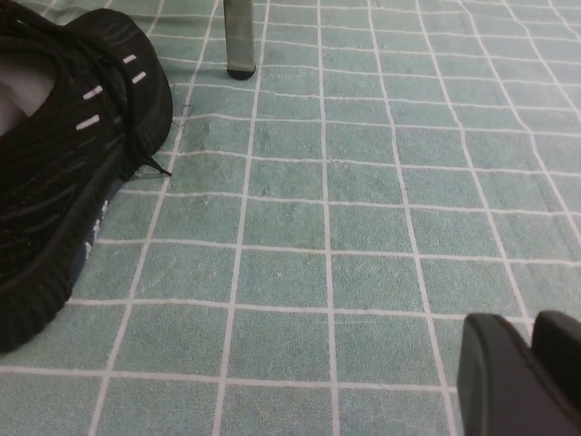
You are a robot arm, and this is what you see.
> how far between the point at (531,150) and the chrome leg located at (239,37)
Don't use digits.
Twenty-three centimetres.
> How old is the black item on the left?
I can't tell its age from the photo.
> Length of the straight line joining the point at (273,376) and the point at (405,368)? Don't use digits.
Six centimetres.
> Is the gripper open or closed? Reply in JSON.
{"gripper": "closed"}
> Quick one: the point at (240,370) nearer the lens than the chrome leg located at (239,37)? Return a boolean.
True
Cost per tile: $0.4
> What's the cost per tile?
$0.4 per tile
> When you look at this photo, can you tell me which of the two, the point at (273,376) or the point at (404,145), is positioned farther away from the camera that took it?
The point at (404,145).
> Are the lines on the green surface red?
No, the lines on the green surface are white.
